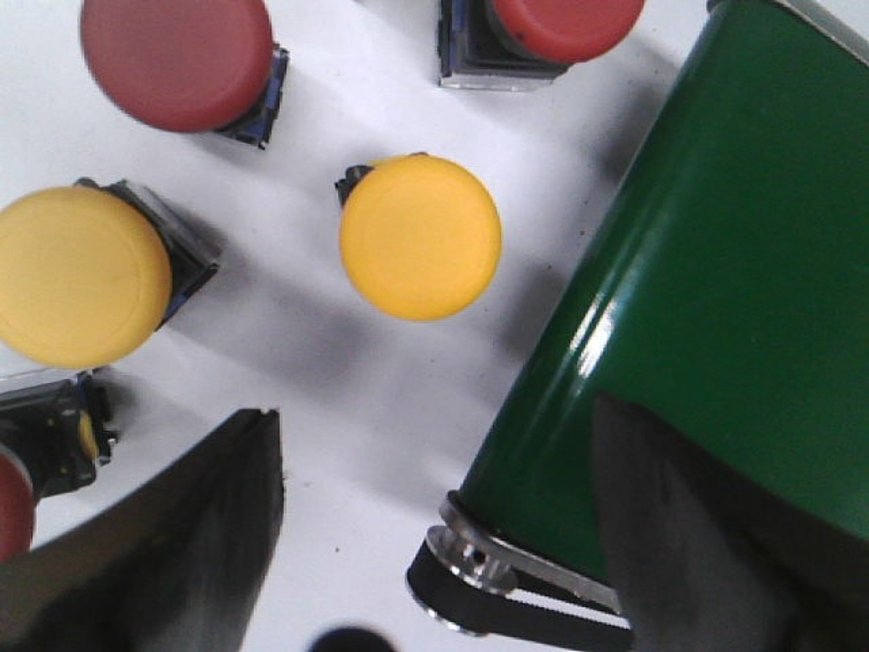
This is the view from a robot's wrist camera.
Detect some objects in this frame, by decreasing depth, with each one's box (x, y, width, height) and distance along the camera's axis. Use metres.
- black plastic part: [216, 43, 73, 106]; 0.194 m
- black plastic part: [335, 166, 38, 40]; 0.188 m
- black plastic part: [439, 0, 130, 80]; 0.185 m
- black plastic part: [75, 178, 144, 145]; 0.184 m
- black plastic part: [0, 374, 117, 127]; 0.178 m
- dark green container: [459, 0, 410, 581]; 0.175 m
- black plastic part: [406, 543, 227, 109]; 0.171 m
- red bottle cap: [0, 452, 35, 109]; 0.145 m
- red bottle cap: [80, 0, 193, 132]; 0.139 m
- black plastic part: [592, 395, 277, 257]; 0.083 m
- black plastic part: [0, 410, 284, 242]; 0.077 m

